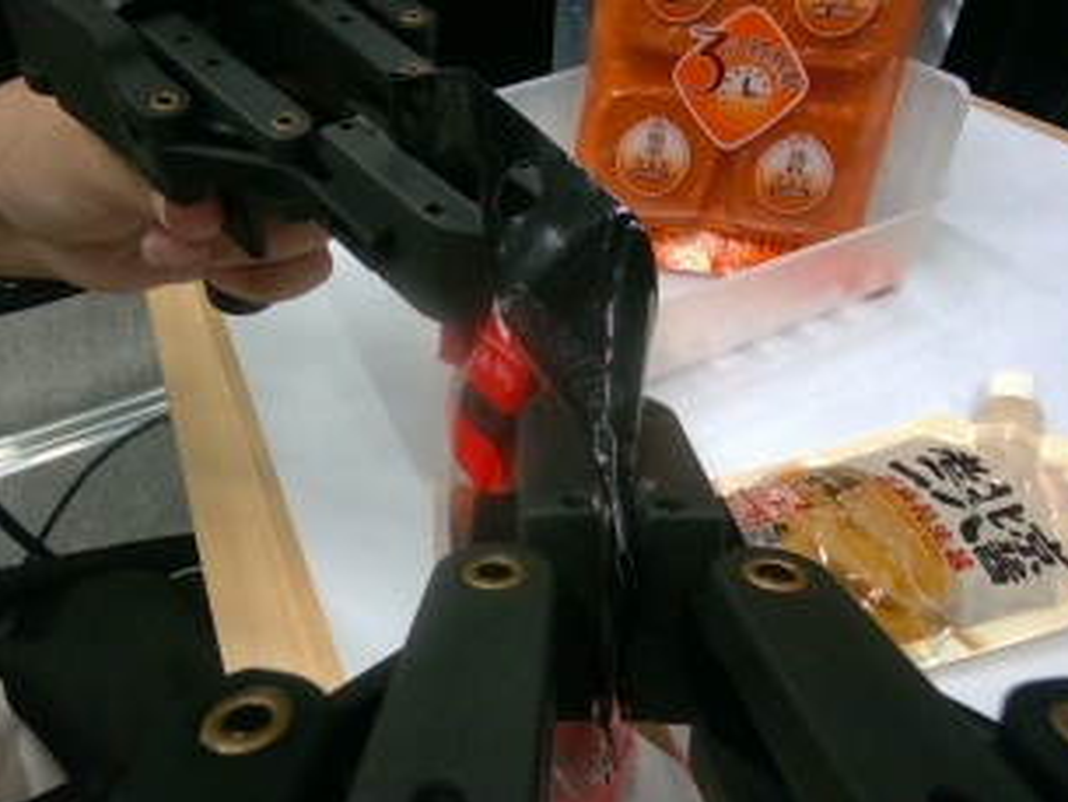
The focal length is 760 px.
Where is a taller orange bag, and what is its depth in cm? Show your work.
Pixel: (740, 106)
Opposite edges: (579, 136), (884, 136)
Size in the image = 884 - 579 = 305 px
Actual size ≈ 14.4 cm
Distance = focal length × actual size / size in the image = 760 × 14.4 / 305 = 35.9 cm
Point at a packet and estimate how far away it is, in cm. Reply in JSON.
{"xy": [964, 516], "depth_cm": 26.1}
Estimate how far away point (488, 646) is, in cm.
6.3
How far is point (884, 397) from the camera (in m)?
0.327
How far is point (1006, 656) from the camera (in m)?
0.241
